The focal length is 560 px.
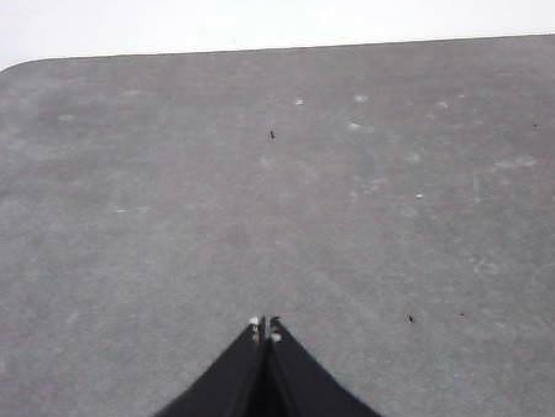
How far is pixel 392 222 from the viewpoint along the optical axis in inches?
15.36

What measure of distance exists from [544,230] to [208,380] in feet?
1.097

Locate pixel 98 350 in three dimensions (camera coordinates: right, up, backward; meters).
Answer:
(-0.095, -0.076, -0.294)

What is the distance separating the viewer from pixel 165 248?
0.372 metres

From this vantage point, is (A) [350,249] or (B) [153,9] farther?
(B) [153,9]

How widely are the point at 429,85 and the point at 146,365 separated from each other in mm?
455

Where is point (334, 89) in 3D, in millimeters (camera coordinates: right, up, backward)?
(62, 130, -619)

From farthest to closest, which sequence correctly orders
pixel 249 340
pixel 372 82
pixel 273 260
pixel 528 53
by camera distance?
pixel 528 53 → pixel 372 82 → pixel 273 260 → pixel 249 340

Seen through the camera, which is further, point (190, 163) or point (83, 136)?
point (83, 136)

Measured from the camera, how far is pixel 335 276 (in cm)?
34.1

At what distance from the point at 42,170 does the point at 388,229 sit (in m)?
0.298

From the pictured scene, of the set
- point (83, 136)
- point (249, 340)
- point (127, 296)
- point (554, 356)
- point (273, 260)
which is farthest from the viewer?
point (83, 136)

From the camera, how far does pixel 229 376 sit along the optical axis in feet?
0.325

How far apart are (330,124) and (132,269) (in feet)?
0.861

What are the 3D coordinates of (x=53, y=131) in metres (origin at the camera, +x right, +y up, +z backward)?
(-0.219, 0.075, -0.549)

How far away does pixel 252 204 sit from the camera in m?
0.417

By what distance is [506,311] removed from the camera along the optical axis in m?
0.310

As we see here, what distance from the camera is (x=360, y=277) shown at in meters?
0.339

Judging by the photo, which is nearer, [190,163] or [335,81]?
[190,163]

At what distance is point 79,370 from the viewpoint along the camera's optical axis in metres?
0.284

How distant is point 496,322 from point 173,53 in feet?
1.930

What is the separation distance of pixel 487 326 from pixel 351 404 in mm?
235

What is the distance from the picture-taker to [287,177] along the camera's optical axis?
1.482ft
